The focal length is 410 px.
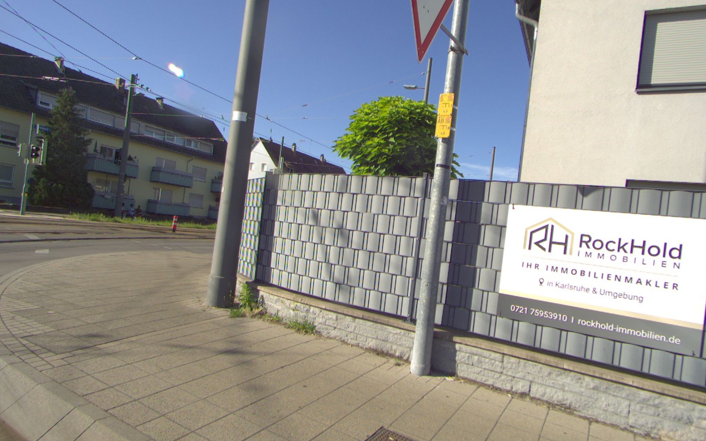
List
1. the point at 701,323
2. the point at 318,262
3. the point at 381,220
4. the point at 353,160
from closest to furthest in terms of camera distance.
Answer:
the point at 701,323 < the point at 381,220 < the point at 318,262 < the point at 353,160

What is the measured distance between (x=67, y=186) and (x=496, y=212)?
3235 cm

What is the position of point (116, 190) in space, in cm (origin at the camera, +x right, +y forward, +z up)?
(-2049, 3684, 244)

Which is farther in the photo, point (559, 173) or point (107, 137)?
point (107, 137)

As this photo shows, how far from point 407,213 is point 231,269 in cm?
257

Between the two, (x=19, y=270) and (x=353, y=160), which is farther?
(x=19, y=270)

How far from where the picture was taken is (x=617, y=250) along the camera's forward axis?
327 centimetres

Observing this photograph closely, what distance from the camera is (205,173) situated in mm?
45046

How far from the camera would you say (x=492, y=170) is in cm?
3731

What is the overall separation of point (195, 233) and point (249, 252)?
752 inches

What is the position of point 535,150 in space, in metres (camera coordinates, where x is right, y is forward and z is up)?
(3.57, 7.93, 1.31)

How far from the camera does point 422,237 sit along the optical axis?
418 cm

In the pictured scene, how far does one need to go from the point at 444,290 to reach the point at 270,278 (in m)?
2.48

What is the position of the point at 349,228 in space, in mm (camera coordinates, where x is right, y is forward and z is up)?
(-37, 4659, -89)

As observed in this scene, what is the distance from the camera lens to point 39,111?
3131cm

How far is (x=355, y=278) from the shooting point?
4.54 meters

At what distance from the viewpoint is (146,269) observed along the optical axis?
8.01 metres

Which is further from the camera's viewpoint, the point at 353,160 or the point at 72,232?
the point at 72,232

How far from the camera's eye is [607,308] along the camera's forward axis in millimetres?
3286

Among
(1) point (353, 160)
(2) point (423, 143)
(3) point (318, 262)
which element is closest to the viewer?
(3) point (318, 262)

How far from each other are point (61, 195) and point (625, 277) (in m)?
33.2

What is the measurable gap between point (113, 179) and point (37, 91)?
8.00 m

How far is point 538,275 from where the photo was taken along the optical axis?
11.8 feet
